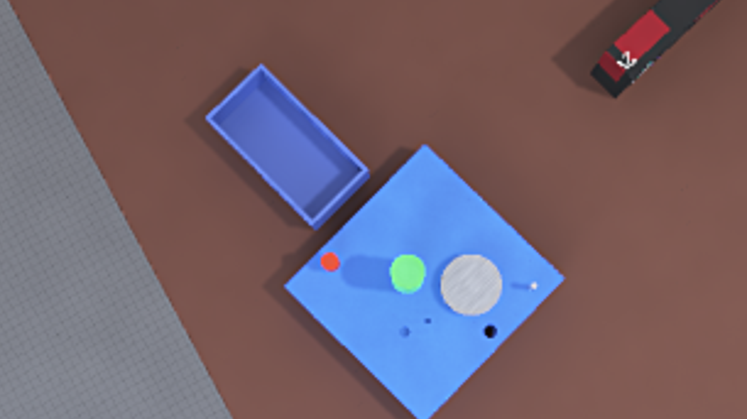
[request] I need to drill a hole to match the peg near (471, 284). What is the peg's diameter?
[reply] ~4.9 centimeters
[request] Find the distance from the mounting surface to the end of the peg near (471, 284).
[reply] ~1.2 centimeters
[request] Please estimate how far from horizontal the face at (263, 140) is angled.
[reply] ~0 degrees
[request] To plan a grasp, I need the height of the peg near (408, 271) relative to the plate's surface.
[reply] ~6.1 centimeters
